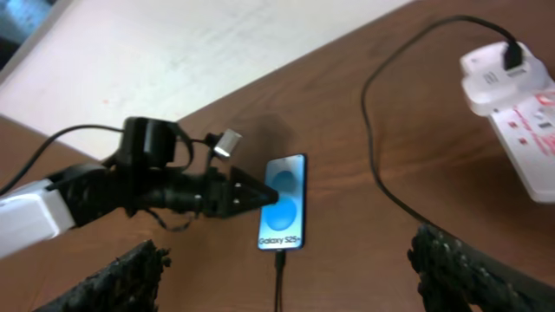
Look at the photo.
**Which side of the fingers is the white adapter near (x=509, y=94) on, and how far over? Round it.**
Right: 24 centimetres.

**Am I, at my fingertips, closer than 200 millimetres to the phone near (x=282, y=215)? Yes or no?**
No.

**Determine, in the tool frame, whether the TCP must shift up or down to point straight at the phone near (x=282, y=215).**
Down.

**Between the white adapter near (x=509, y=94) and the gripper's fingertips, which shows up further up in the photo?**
The white adapter near (x=509, y=94).

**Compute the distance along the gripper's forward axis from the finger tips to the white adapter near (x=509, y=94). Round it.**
22 centimetres.

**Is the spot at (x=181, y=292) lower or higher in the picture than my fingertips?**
Lower.

